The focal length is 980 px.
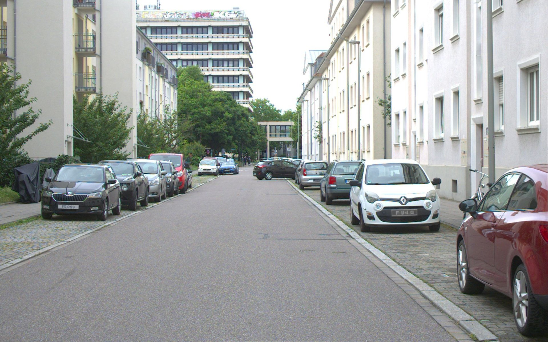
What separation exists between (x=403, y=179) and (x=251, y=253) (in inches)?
290

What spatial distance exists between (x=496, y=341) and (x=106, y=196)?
60.4 ft

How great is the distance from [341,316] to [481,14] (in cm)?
2074

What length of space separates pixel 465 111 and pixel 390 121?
23745 mm

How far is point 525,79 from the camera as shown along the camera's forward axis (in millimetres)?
23110

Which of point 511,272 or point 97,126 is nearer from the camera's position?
point 511,272

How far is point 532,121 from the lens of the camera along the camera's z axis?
22.8m

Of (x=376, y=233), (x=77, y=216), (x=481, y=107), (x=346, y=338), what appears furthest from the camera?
(x=481, y=107)

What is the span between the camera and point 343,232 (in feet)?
65.4

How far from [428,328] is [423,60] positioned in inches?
1344

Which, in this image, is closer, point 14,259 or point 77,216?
point 14,259

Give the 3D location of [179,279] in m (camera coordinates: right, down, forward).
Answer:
(-1.14, 1.36, 12.01)

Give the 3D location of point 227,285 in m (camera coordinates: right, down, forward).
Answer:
(-0.52, 1.37, 11.44)

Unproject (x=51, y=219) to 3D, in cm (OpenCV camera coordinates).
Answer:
(-551, 130, 2442)

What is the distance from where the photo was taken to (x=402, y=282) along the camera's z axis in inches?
467

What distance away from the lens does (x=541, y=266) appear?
7.87 meters

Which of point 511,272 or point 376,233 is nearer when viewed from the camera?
point 511,272

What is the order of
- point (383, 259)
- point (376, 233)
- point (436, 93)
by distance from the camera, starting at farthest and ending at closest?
point (436, 93) → point (376, 233) → point (383, 259)

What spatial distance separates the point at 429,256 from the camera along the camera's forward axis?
14928 millimetres

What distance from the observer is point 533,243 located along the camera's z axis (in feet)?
26.5

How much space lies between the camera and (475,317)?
30.1 feet

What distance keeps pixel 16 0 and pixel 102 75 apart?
33.8 meters

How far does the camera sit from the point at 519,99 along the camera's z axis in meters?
23.6
